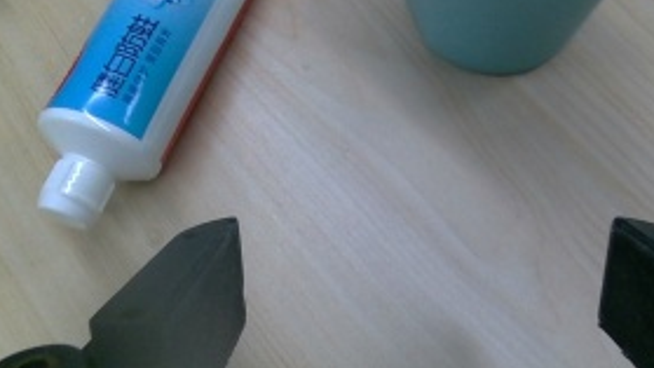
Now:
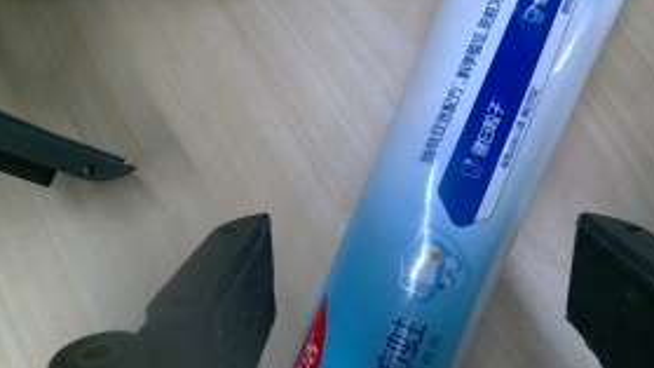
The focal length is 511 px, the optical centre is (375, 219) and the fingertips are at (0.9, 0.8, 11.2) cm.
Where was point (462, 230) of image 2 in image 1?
out of view
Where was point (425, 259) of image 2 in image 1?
out of view
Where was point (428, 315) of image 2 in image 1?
[160, 16]
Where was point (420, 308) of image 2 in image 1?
[154, 11]
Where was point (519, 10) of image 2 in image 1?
out of view
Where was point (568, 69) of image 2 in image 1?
out of view
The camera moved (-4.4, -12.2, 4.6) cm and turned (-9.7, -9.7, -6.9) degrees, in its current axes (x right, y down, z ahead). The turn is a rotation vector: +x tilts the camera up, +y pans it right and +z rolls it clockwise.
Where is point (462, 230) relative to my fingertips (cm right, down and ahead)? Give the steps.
In image 1: out of view, so can't triangulate
Depth by eye ≈ 11.8 cm
Right of the camera = (x - centre x) · depth / focal length = (462 - 375) · 11.8 / 511 = 2.0 cm
Down from the camera = (y - centre y) · depth / focal length = (230 - 219) · 11.8 / 511 = 0.3 cm
Offset = (right, down, depth) - fingertips = (2.0, 0.3, 11.8) - (0.9, 0.8, 11.2) = (1.1, -0.5, 0.6) cm
Would the fingertips close on that exact spot? maybe
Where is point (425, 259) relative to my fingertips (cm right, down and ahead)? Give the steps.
In image 1: out of view, so can't triangulate
Depth by eye ≈ 11.6 cm
Right of the camera = (x - centre x) · depth / focal length = (425 - 375) · 11.6 / 511 = 1.1 cm
Down from the camera = (y - centre y) · depth / focal length = (259 - 219) · 11.6 / 511 = 0.9 cm
Offset = (right, down, depth) - fingertips = (1.1, 0.9, 11.6) - (0.9, 0.8, 11.2) = (0.2, 0.1, 0.4) cm
Would the fingertips close on that exact spot? yes
